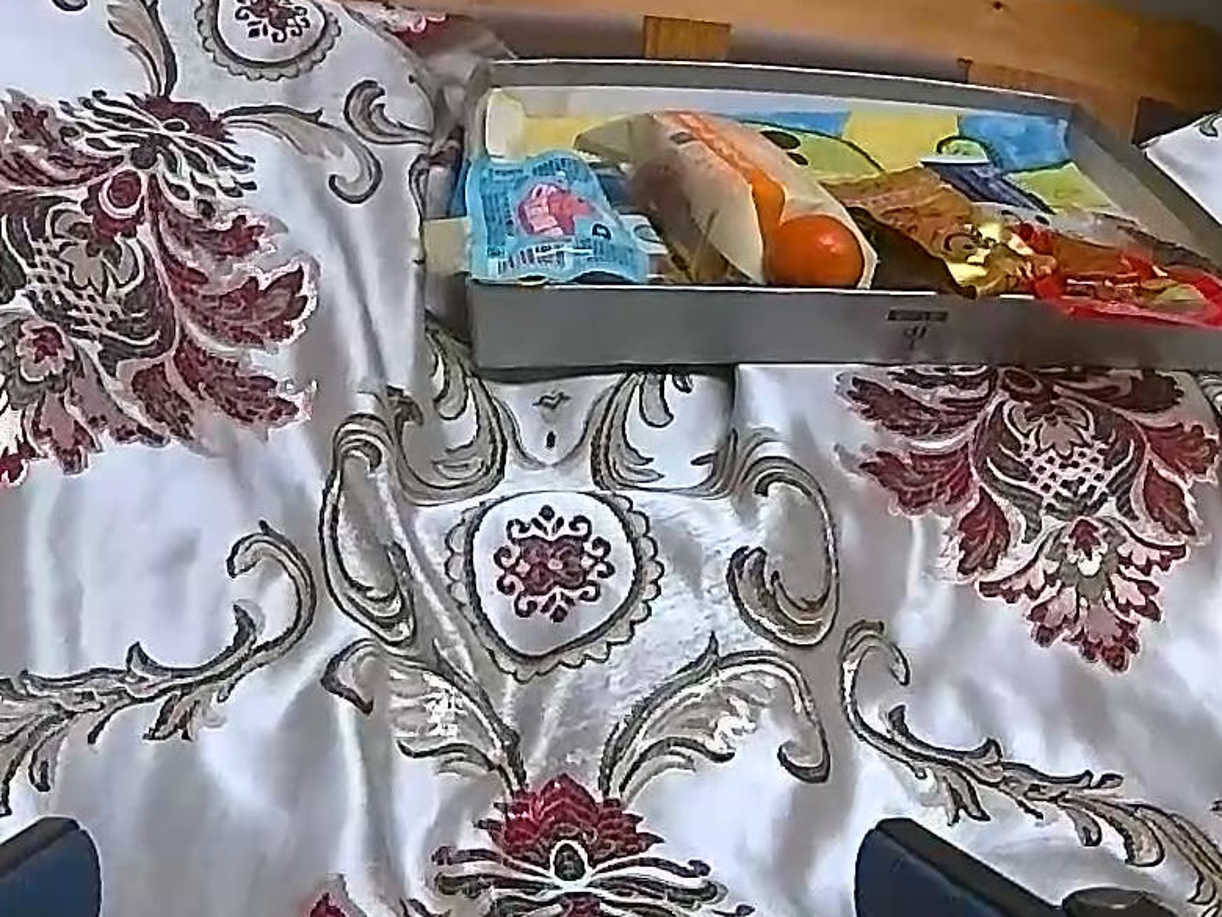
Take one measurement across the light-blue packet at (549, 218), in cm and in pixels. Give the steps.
True size ≈ 5.8 cm
Opposite edges: (467, 220), (621, 217)
Size in the image = √((621 - 467)² + (220 - 217)²) = 154 px
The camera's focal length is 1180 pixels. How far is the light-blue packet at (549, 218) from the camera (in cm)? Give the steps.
Distance from the camera = focal length · true size / size in the image = 1180 · 5.8 / 154 = 44.4 cm
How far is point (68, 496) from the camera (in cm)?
31.4
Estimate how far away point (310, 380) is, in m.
0.374
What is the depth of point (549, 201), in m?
0.431
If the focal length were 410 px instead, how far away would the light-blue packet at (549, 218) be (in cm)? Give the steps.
Distance from the camera = focal length · true size / size in the image = 410 · 5.8 / 154 = 15.4 cm
